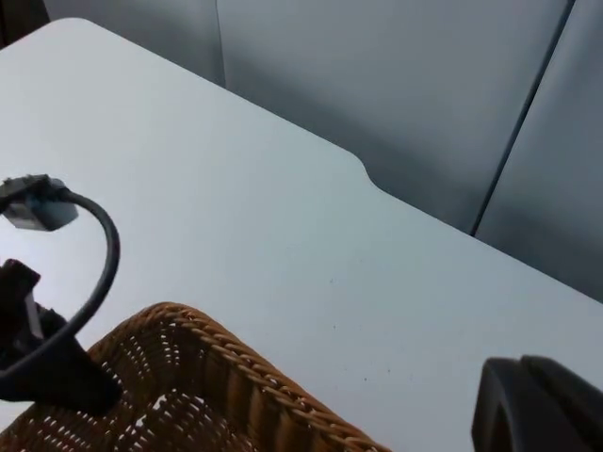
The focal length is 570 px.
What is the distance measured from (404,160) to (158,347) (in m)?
0.38

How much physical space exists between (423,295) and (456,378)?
0.278ft

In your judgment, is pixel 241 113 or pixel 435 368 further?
pixel 241 113

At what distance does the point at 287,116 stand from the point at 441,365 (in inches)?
16.07

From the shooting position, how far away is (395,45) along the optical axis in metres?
0.58

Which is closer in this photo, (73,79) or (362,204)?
(362,204)

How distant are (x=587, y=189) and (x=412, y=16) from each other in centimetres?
23.3

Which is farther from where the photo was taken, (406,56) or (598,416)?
(406,56)

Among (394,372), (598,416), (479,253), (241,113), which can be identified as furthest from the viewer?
(241,113)

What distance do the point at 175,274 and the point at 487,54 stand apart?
0.35 m

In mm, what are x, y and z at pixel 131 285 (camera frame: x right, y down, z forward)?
(-158, 41, 538)

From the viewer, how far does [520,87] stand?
1.704 feet

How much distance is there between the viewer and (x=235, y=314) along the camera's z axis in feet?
1.72

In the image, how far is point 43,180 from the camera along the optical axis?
13.86 inches

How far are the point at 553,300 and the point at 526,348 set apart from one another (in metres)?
0.06

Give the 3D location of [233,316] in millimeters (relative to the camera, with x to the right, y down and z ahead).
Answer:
(-61, 68, 522)

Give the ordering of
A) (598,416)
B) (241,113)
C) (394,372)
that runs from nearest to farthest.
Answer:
(598,416), (394,372), (241,113)

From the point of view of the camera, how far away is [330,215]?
60.1 cm

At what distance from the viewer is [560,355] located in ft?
1.68

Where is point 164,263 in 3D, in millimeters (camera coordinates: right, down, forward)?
(-131, 20, 555)

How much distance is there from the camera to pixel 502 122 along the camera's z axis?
1.827 ft

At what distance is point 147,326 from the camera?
40.4cm

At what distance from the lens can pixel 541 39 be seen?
0.48 m
